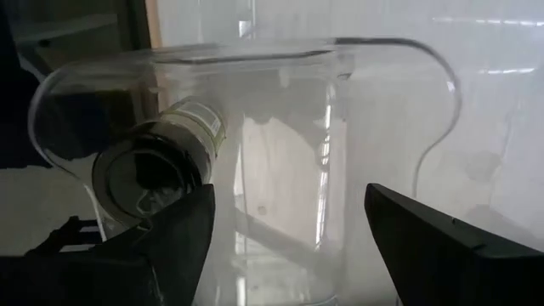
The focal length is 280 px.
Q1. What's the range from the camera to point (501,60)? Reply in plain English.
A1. The distance between the lens and point (501,60) is 22 centimeters.

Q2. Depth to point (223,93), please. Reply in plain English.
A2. From the viewpoint of this photo, point (223,93) is 22 centimeters away.

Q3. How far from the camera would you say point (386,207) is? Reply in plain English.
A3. Point (386,207) sits 9 centimeters from the camera.

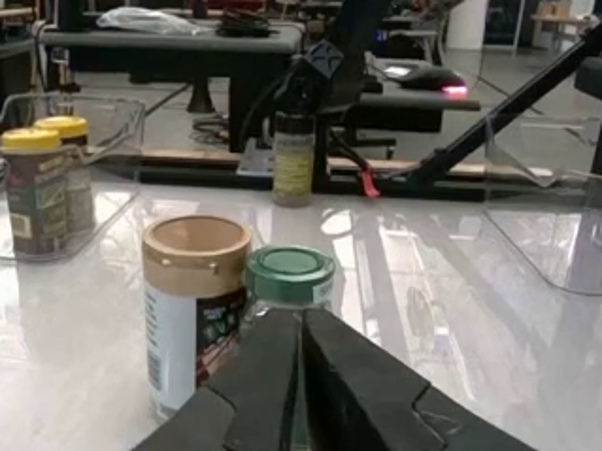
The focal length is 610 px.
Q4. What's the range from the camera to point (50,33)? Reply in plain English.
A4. The distance between the lens and point (50,33) is 112 centimeters.

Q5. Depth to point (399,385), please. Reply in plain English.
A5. From the viewpoint of this photo, point (399,385) is 8 centimeters away.

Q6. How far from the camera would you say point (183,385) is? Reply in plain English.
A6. Point (183,385) sits 31 centimeters from the camera.

